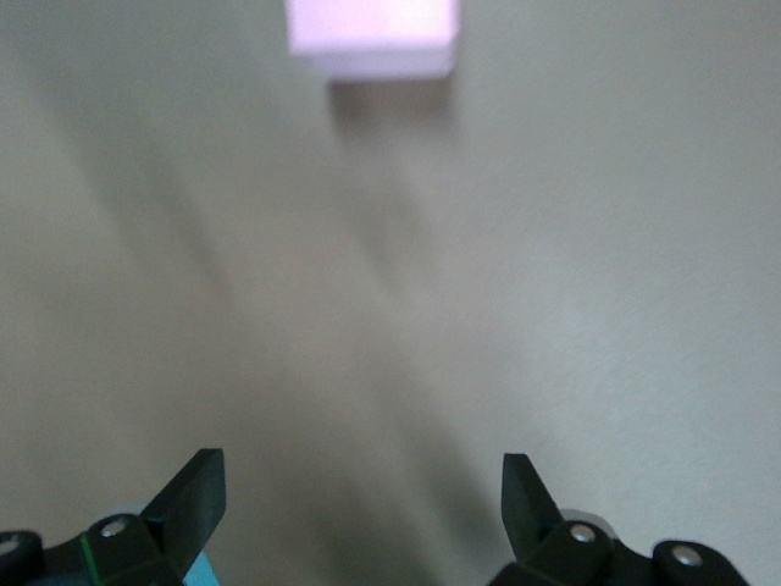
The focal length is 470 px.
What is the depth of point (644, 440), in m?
0.270
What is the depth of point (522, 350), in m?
0.263
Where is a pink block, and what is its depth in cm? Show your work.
Position in the image: (354, 39)
Opposite edges: (288, 40), (455, 40)
Size in the image = 455 - 288 = 167 px
True size: about 6.3 cm
Depth = focal length * true size / size in the image = 470 * 6.3 / 167 = 17.7 cm
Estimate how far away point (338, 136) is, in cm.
24.2
